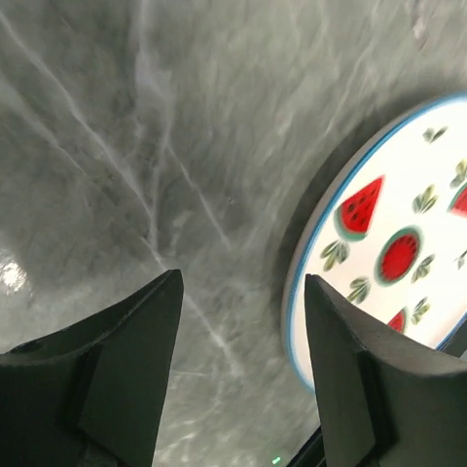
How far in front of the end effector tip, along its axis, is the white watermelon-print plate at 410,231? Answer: 0.075 m
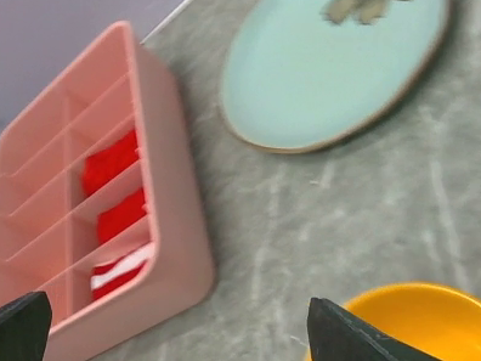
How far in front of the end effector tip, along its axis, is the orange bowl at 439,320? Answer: 0.049 m
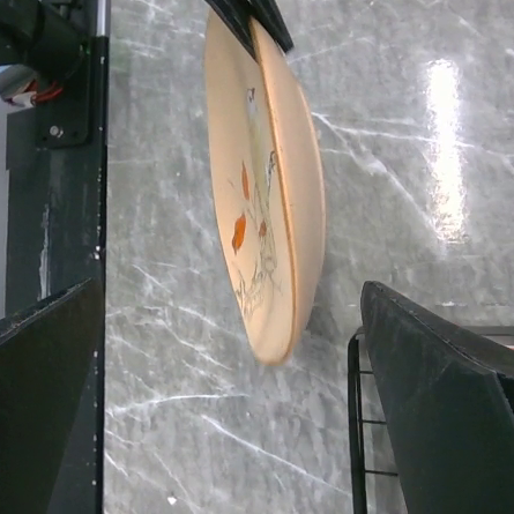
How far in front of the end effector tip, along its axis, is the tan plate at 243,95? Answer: 0.158 m
